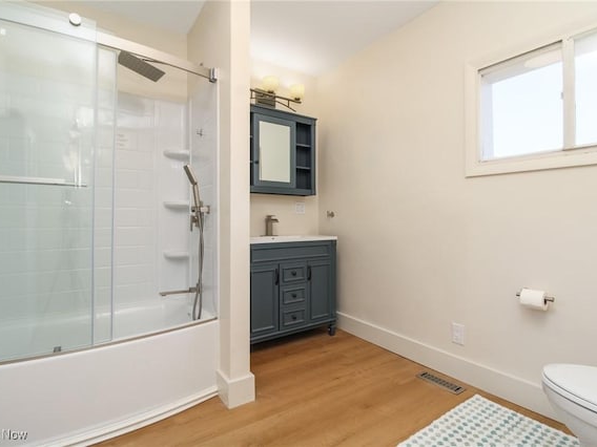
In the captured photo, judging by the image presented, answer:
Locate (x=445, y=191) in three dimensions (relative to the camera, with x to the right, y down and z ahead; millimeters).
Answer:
(1011, -221, 2078)

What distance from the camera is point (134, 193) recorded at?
7.91ft

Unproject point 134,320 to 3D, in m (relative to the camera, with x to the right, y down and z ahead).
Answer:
(-1.10, 0.65, 2.07)

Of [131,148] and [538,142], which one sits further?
[131,148]

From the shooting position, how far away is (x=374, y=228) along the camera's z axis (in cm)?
262

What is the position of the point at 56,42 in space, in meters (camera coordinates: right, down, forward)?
(-1.32, -0.99, 1.69)

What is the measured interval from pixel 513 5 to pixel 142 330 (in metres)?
2.84

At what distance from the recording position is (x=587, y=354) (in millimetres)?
1459

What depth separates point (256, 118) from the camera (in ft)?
8.65

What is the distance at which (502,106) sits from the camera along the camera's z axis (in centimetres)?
187

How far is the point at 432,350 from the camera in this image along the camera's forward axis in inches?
84.0

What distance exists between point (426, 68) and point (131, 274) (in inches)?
106

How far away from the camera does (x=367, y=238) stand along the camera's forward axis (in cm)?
269

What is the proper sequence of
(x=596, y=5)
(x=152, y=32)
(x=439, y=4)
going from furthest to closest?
(x=152, y=32), (x=439, y=4), (x=596, y=5)

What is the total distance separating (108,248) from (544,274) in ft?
8.44

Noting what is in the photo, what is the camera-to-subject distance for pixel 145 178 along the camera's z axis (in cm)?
245

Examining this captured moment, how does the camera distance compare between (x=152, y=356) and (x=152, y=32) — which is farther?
(x=152, y=32)

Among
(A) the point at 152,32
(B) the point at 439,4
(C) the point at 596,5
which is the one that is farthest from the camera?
(A) the point at 152,32

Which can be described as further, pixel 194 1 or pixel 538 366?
pixel 194 1

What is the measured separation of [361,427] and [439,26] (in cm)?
255

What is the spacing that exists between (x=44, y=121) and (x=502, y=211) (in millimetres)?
2714

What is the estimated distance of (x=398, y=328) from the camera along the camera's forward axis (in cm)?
240

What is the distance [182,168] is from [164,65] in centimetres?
85
